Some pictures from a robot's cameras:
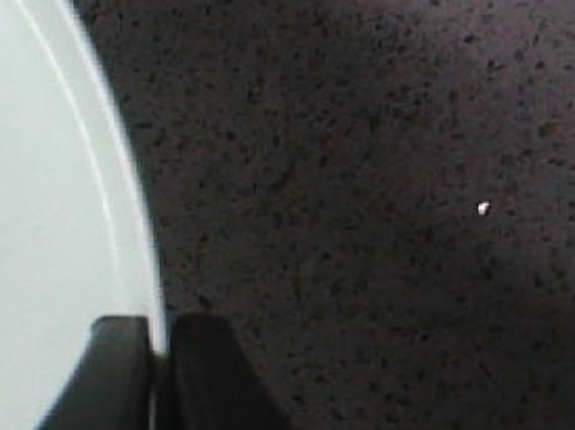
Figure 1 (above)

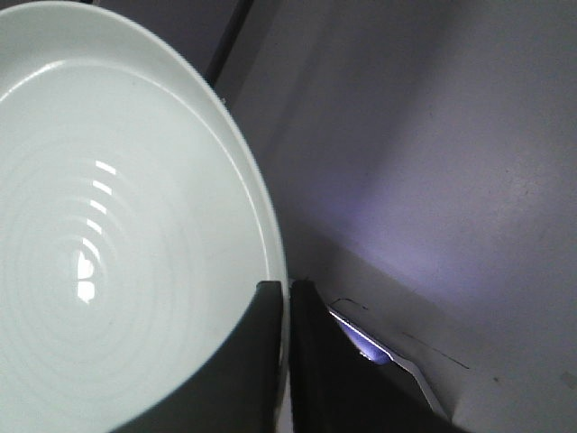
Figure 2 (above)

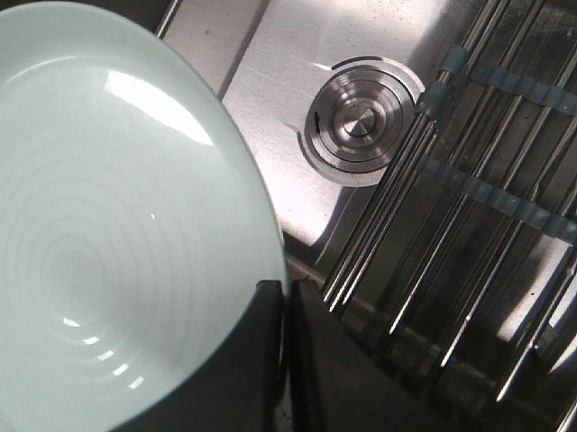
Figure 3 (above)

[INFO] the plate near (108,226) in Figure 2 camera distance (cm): 15.3
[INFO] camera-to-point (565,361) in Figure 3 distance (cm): 39.0
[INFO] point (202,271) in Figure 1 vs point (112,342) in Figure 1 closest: point (112,342) in Figure 1
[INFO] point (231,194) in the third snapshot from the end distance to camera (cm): 24.7
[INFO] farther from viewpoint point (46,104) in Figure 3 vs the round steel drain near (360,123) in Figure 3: round steel drain near (360,123) in Figure 3
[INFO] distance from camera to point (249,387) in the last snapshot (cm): 6.9
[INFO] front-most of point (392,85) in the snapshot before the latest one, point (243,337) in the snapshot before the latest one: point (243,337) in the snapshot before the latest one
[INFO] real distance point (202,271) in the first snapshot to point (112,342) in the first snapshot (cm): 14.0
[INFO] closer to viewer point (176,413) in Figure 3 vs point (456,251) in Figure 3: point (176,413) in Figure 3
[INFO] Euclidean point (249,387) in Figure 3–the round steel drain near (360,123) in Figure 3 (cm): 42.3
